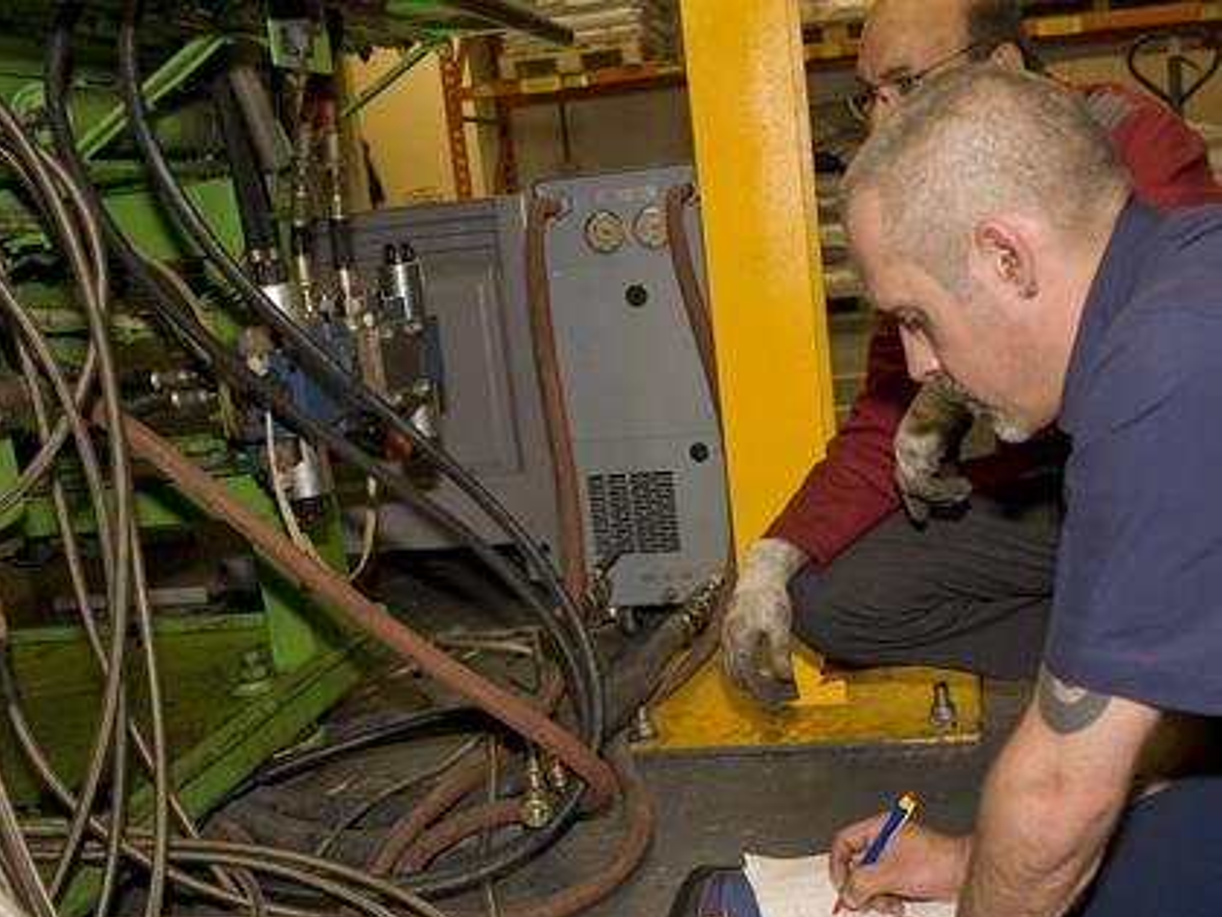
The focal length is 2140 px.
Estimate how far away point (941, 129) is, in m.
1.843
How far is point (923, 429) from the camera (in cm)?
243.1
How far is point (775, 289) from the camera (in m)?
2.609
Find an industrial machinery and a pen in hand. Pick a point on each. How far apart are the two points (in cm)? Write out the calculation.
Industrial machinery: pixel (594, 371), depth ≈ 315.7 cm
Pen in hand: pixel (885, 836), depth ≈ 213.5 cm
Difference across the image ≈ 55.8 cm
Depth difference = 315.7 - 213.5 = 102.2 cm
Total distance = sqrt(difference across the image^2 + depth difference^2) = sqrt(55.8^2 + 102.2^2) = 116.4 cm
